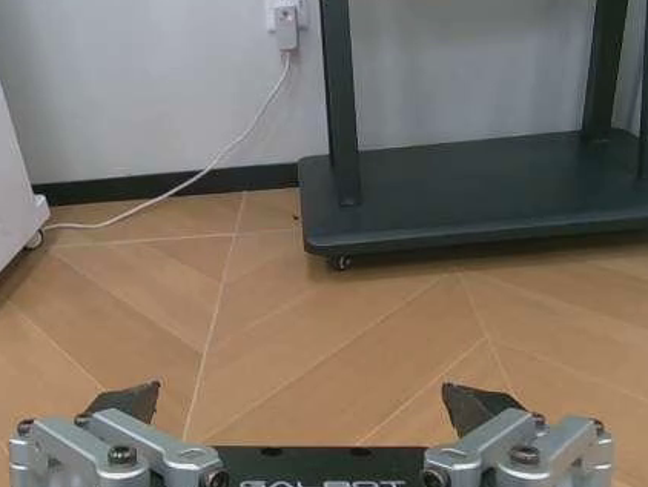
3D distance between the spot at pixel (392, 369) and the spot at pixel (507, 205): 39 cm.
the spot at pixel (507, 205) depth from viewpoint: 103 cm.
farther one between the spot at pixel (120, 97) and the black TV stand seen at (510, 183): The spot at pixel (120, 97).
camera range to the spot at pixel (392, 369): 80 cm.
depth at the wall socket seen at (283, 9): 121 cm.
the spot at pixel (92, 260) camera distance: 114 cm.
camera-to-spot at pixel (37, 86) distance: 129 cm.
